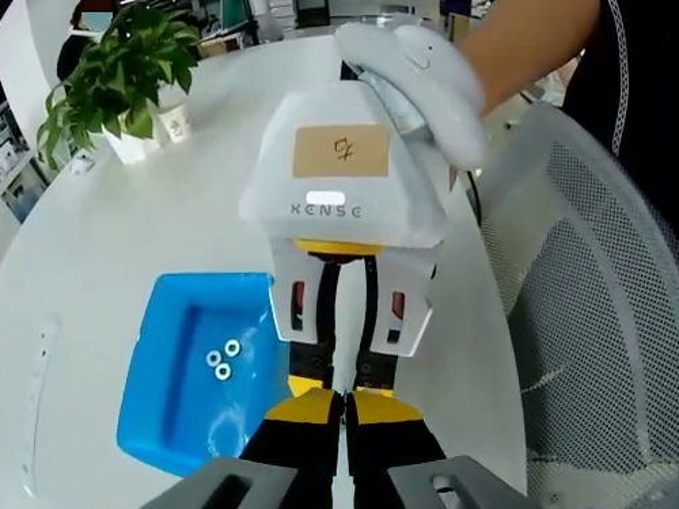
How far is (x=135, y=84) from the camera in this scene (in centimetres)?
35.5

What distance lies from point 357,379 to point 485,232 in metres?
0.265

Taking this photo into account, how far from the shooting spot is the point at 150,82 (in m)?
0.387

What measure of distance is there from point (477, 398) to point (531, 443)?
0.086 meters

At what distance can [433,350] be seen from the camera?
0.745 feet

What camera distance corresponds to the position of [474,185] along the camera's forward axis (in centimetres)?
33.6

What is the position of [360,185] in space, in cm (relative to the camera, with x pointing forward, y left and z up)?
(7.1, -0.5, 1.8)

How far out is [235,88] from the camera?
704 millimetres

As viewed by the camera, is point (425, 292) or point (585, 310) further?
point (585, 310)

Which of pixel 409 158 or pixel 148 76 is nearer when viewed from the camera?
pixel 409 158

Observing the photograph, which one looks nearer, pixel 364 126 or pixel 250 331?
pixel 364 126

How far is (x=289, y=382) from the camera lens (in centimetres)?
15.2

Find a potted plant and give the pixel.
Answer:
(118, 69)

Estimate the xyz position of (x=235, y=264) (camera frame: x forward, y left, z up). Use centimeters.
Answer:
(30.0, 11.4, -1.0)

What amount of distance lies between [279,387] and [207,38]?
1776 mm

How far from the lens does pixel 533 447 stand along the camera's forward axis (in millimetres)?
173

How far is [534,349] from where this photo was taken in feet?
0.730

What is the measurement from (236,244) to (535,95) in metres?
2.117
